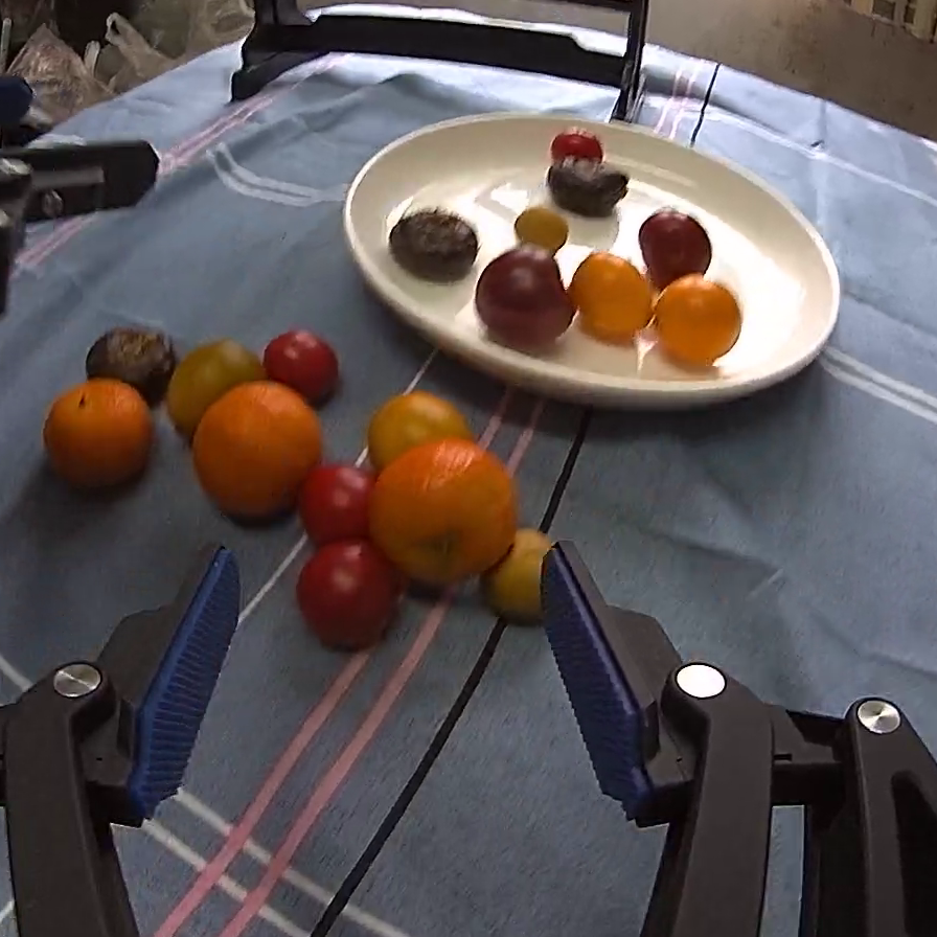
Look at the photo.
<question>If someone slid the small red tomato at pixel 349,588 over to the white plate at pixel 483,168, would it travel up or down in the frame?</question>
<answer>up</answer>
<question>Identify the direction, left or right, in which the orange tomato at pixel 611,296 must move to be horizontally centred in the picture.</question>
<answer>left</answer>
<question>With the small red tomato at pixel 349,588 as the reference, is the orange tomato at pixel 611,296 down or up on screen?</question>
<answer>up</answer>
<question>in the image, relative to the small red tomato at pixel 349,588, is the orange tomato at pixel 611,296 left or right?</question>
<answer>right</answer>
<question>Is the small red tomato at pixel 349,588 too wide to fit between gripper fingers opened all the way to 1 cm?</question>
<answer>yes</answer>
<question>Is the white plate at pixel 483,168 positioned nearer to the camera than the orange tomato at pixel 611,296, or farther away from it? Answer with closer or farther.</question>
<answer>farther</answer>
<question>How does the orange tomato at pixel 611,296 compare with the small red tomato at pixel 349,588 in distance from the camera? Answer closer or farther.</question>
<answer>farther</answer>
